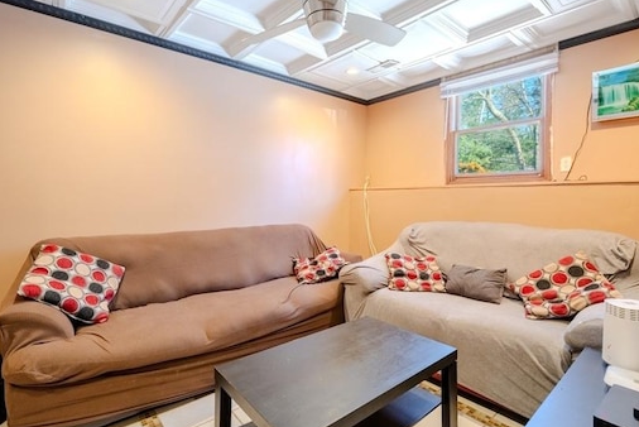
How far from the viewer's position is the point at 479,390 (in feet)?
6.06

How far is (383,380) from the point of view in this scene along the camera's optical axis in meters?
1.32

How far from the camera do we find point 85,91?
2.49m

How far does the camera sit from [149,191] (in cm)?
277

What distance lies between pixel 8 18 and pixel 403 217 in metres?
3.48

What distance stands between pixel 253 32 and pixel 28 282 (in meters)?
2.20

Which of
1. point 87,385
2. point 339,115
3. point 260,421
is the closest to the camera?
point 260,421

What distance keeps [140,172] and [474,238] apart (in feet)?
9.05

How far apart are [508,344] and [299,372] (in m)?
1.16

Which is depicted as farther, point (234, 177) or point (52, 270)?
point (234, 177)

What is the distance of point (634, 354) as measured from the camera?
1200 mm

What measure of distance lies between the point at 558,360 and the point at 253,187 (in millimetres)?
2717

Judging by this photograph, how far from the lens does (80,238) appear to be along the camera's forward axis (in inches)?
93.3

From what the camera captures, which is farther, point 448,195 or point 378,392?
point 448,195

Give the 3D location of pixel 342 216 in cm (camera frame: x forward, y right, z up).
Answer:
(417, 30, -5)

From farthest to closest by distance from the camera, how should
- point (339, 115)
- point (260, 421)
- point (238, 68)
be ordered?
point (339, 115) > point (238, 68) > point (260, 421)

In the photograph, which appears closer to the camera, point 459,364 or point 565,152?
point 459,364

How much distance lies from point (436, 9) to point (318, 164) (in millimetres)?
1976

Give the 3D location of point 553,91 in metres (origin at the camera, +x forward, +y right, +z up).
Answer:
(2.79, 1.97, 1.02)

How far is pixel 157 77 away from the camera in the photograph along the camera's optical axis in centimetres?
280

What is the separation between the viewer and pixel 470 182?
132 inches

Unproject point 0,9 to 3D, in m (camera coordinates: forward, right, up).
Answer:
(2.22, -2.01, 1.28)

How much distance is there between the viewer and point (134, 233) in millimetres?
2687
